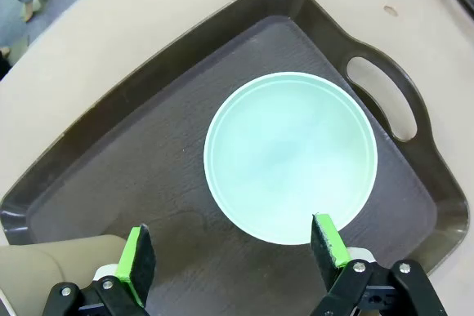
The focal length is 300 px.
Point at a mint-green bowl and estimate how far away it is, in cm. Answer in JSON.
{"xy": [290, 158], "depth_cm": 23.1}
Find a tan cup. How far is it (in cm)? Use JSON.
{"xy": [49, 265], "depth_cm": 12.1}
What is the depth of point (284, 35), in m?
0.261
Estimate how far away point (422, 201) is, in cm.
22.8
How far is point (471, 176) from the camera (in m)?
0.231
